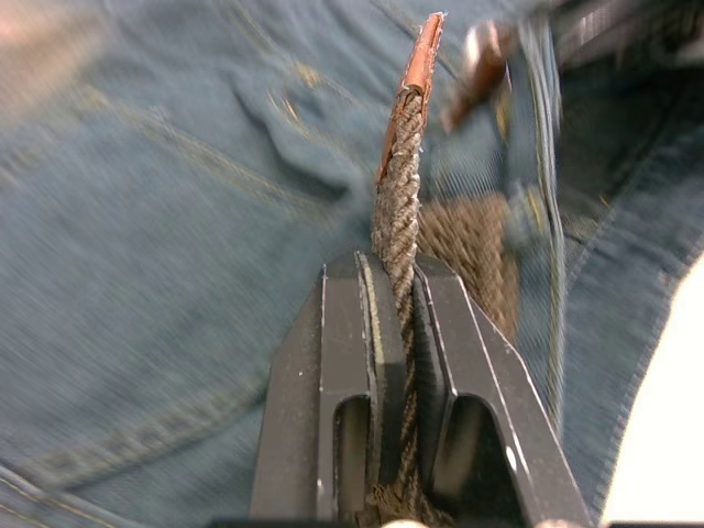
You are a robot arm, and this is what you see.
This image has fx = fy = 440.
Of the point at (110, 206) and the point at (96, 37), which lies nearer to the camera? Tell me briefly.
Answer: The point at (110, 206), by the look of it.
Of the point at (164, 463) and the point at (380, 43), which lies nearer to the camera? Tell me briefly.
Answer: The point at (164, 463), by the look of it.
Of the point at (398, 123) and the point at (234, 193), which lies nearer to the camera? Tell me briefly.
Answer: The point at (398, 123), by the look of it.
